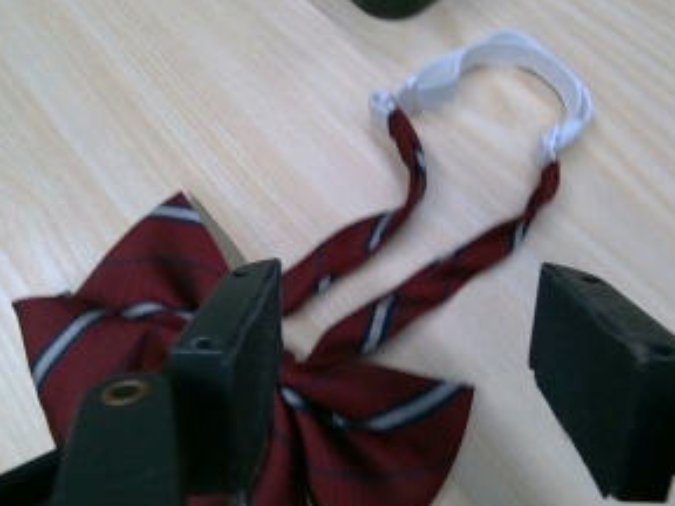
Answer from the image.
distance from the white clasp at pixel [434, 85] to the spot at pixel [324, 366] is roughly 114 mm
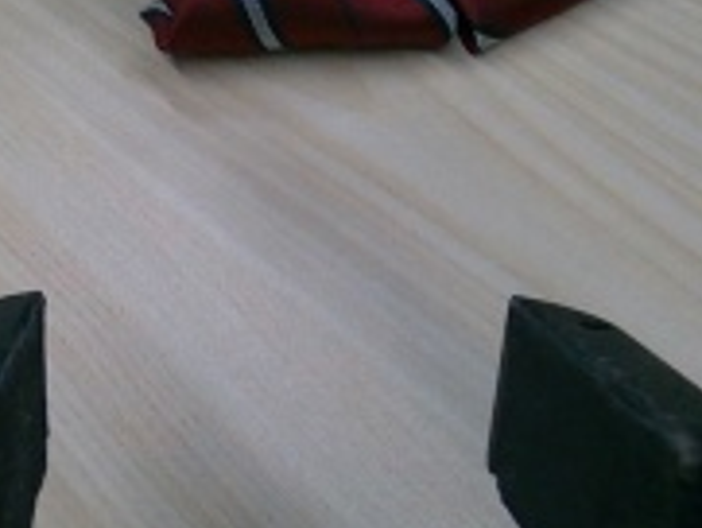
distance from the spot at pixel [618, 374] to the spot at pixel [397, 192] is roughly 107 mm
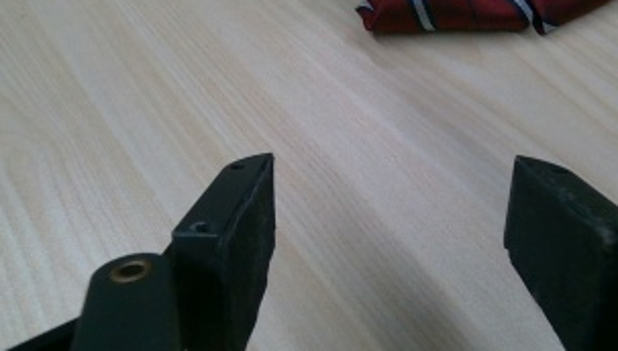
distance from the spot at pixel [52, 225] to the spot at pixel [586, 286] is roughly 170 mm
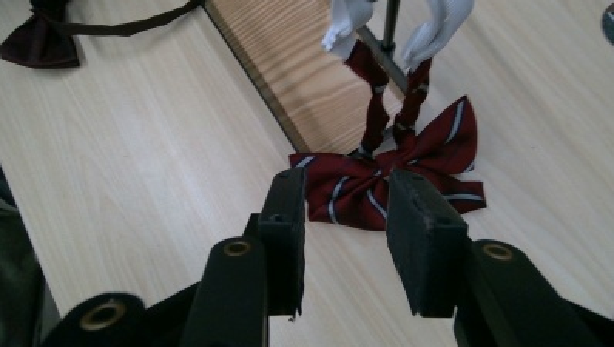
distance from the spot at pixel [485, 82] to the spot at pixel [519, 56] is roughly 37 mm
